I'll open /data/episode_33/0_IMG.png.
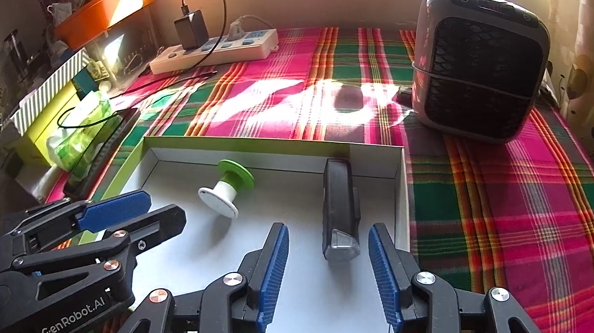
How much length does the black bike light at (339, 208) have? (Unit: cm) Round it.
7 cm
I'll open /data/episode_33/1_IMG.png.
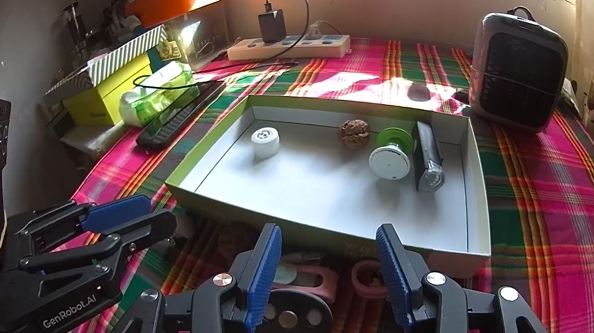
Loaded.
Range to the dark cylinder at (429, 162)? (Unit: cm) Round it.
19 cm
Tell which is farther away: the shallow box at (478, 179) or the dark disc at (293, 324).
The shallow box
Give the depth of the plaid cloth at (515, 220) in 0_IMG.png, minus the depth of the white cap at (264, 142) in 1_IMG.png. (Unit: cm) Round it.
-7 cm
